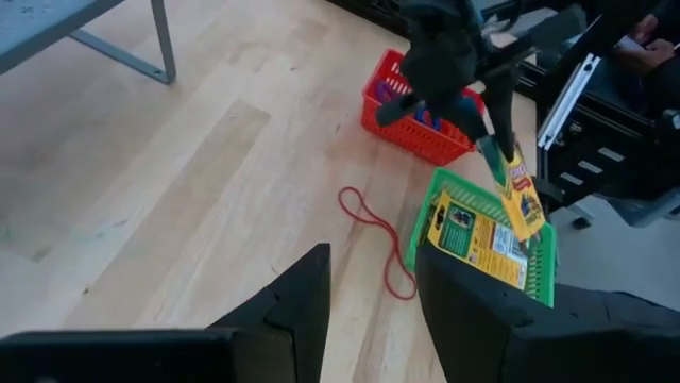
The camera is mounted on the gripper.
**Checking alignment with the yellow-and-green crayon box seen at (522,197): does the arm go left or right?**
right

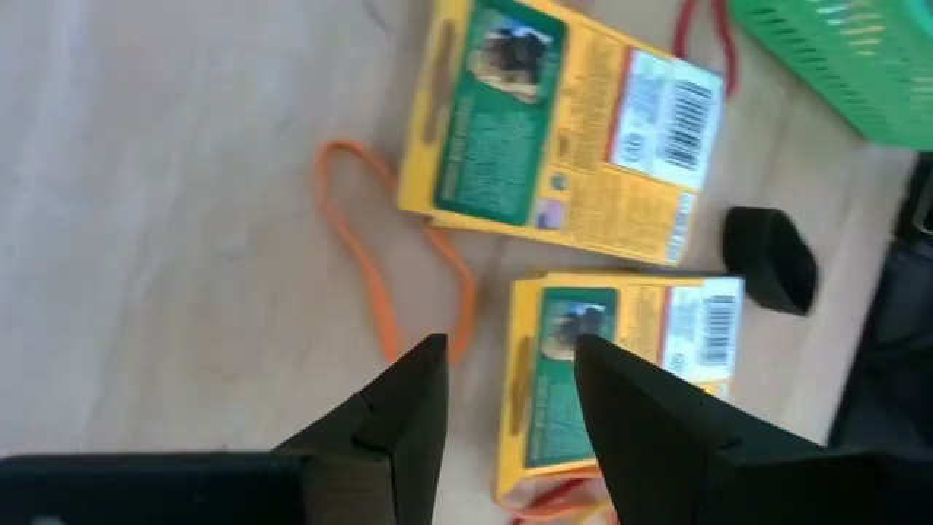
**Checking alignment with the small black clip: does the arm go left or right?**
right

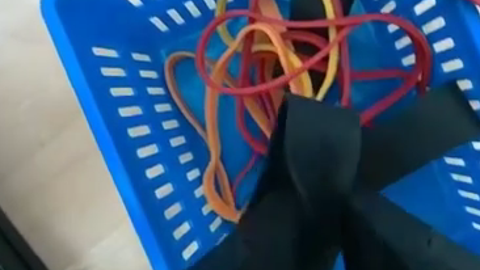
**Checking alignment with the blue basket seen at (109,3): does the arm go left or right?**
left

